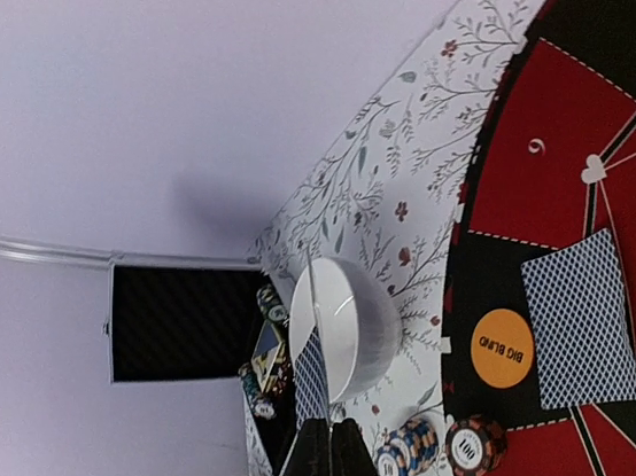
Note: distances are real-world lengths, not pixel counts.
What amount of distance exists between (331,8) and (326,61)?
0.204ft

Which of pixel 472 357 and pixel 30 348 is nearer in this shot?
pixel 472 357

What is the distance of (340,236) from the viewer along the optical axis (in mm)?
422

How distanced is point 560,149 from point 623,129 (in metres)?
0.042

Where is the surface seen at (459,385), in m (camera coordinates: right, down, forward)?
(0.095, 0.100, 0.240)

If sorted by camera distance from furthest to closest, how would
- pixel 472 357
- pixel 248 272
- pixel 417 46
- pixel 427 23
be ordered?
pixel 248 272 → pixel 417 46 → pixel 427 23 → pixel 472 357

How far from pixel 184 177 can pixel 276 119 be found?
16.4cm

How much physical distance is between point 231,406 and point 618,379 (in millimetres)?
715

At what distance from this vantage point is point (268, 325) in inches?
20.40

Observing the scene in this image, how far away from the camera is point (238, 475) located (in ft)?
2.181

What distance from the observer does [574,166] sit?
182 mm

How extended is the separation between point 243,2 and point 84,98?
0.204 meters

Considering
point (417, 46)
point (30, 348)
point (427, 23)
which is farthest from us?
point (30, 348)

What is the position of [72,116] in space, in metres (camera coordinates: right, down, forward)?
(-0.276, -0.136, 0.367)

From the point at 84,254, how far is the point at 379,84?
637 millimetres

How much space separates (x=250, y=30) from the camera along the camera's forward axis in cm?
30.6

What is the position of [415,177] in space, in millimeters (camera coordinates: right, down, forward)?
(81, -51, 318)

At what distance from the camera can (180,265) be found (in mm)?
469

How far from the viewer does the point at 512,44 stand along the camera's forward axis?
8.95 inches

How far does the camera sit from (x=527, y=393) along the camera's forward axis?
0.628 ft

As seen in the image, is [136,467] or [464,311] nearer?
[464,311]

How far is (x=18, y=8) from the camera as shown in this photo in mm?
230

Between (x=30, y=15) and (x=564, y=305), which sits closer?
(x=564, y=305)
